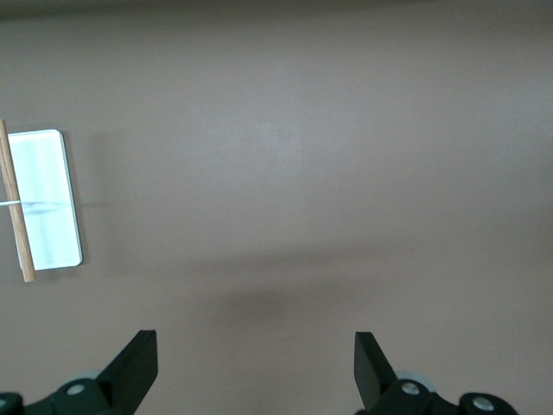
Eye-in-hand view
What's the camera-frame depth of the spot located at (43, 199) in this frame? Around 58 cm.
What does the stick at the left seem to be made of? Light brown wood
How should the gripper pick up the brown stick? Close the jaws gently across its narrow width, taking care not to drag the pale panel beside it.
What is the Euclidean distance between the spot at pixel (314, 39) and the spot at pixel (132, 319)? Around 59 cm.
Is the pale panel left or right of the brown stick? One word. Right
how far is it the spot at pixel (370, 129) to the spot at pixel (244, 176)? Around 23 cm.
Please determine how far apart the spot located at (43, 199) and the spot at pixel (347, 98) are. Around 56 cm.
